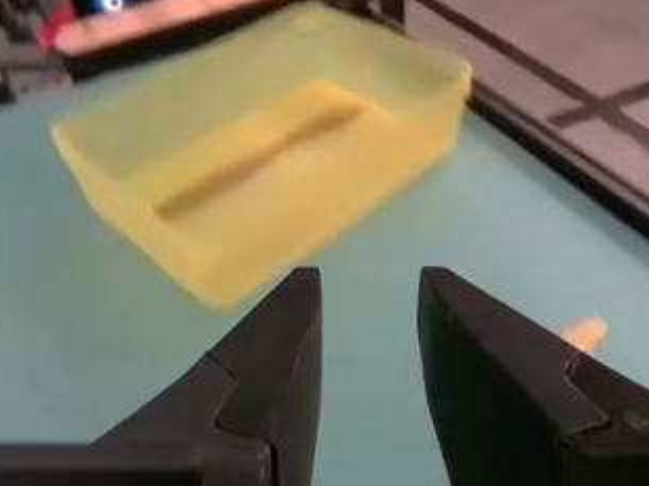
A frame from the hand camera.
which is deeper the spot at pixel (x=514, y=75) or the spot at pixel (x=383, y=225) -> The spot at pixel (x=514, y=75)
By what amount is the spot at pixel (x=645, y=26) deeper than the spot at pixel (x=94, y=246)? (in centimeters) Round it. Spell it out. -> One hundred eighty-five centimetres
When you look at this picture and think about how far things are from the camera, which would you say is nearer, the spot at pixel (x=554, y=296) or the spot at pixel (x=89, y=216)? -> The spot at pixel (x=554, y=296)
What's the distance from my viewpoint to the spot at pixel (x=17, y=277)? (in centimeters) Round it. Spell it out. -> Forty-five centimetres
The spot at pixel (x=17, y=277) to the spot at pixel (x=383, y=225), how far? (in centimeters) Round it. Spell it out. -> Twenty-four centimetres
